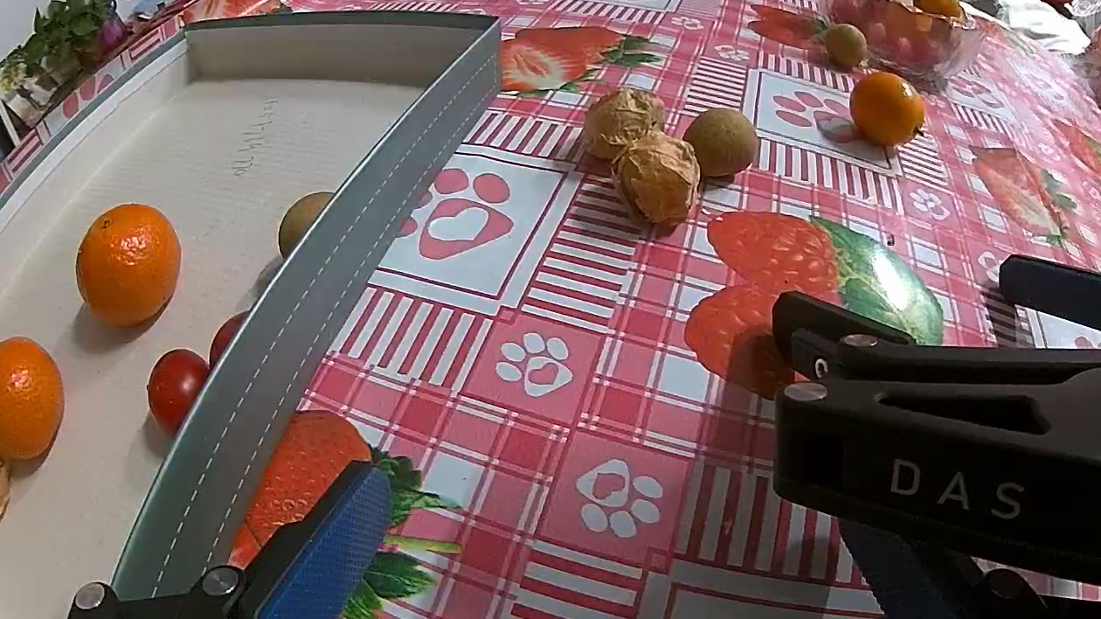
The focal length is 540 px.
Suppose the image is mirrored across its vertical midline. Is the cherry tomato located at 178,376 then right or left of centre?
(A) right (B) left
(A)
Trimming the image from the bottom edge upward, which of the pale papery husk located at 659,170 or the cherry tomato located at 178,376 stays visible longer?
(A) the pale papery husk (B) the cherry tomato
(A)
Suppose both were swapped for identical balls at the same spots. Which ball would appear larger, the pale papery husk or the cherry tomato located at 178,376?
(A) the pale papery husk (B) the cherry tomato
(B)
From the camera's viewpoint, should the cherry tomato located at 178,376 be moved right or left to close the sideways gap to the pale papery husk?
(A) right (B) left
(A)
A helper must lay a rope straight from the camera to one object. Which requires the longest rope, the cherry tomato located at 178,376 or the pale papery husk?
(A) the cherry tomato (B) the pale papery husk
(B)
